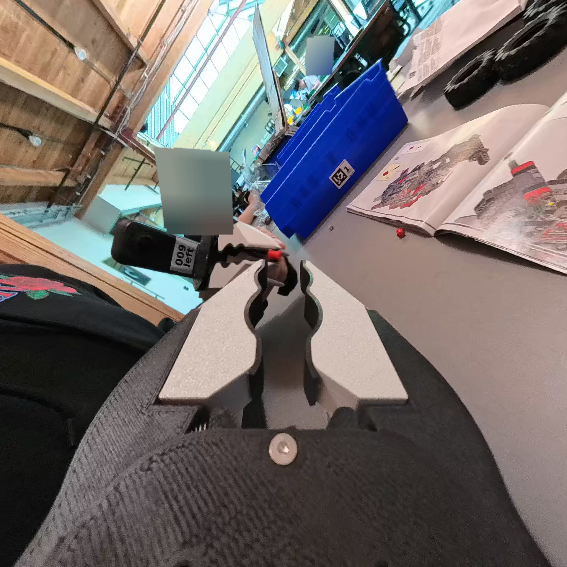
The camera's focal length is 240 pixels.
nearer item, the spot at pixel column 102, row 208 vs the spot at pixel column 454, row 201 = the spot at pixel column 454, row 201
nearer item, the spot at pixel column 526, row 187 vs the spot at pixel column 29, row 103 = the spot at pixel column 526, row 187
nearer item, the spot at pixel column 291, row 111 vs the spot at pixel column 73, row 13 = the spot at pixel column 73, row 13
